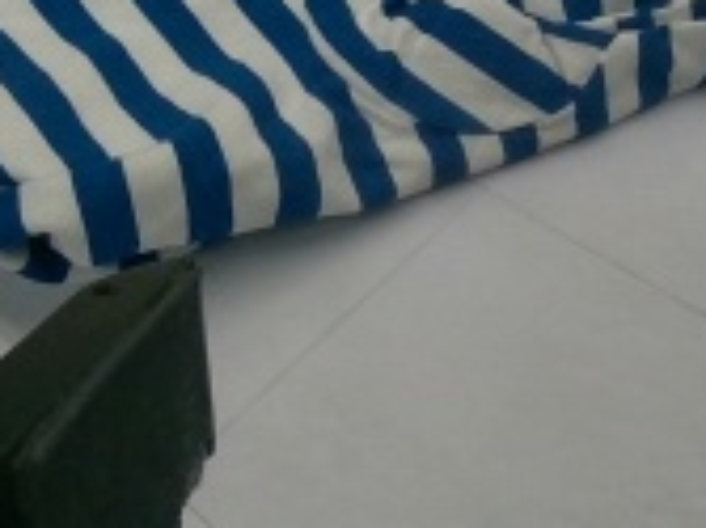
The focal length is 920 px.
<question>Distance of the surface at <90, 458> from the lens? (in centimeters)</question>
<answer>7.4 cm</answer>
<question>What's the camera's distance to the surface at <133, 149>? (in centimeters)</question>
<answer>18.3 cm</answer>
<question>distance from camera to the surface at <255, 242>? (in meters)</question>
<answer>0.206 m</answer>
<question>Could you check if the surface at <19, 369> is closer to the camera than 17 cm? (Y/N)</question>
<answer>Y</answer>
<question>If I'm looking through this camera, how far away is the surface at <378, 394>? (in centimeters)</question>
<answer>17.9 cm</answer>
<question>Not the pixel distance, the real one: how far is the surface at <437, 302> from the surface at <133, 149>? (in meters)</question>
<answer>0.067 m</answer>
